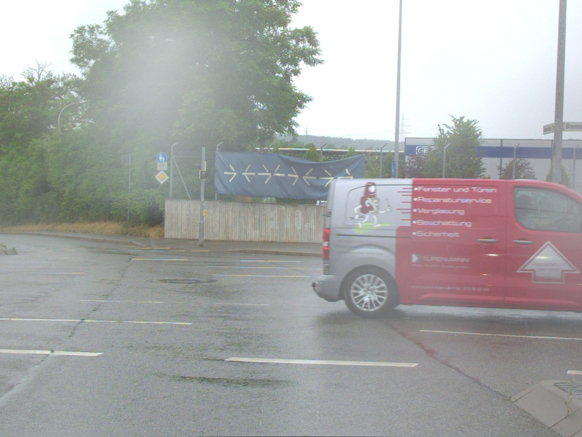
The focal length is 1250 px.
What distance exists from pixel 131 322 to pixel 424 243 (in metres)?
3.85

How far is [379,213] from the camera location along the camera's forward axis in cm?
1614

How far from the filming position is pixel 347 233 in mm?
16175

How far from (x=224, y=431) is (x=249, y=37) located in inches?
1601

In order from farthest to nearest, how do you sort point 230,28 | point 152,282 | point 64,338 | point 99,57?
point 99,57
point 230,28
point 152,282
point 64,338

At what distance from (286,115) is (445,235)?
34.1 m

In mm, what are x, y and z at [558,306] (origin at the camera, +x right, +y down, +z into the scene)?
(3354, 1097, 15646)

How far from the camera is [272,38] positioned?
50.7m

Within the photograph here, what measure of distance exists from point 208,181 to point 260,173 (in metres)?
4.96

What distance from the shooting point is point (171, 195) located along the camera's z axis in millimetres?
49282

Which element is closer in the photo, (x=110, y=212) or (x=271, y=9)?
(x=271, y=9)

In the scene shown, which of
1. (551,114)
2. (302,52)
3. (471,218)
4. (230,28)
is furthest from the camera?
(302,52)

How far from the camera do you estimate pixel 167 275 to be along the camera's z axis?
25.3m

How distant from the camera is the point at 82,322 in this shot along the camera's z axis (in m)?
15.8

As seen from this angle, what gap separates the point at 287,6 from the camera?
5079 centimetres

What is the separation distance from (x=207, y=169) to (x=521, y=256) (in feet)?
116

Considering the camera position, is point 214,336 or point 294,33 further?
point 294,33

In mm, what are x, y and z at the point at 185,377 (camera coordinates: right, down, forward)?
(-898, 1347, 10644)

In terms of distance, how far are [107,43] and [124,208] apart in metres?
8.26

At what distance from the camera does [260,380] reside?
34.8 ft

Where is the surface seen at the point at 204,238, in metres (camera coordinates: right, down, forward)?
(-3.18, 0.72, 45.67)

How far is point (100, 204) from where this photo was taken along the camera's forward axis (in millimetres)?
68554

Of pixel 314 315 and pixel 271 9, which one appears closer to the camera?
pixel 314 315
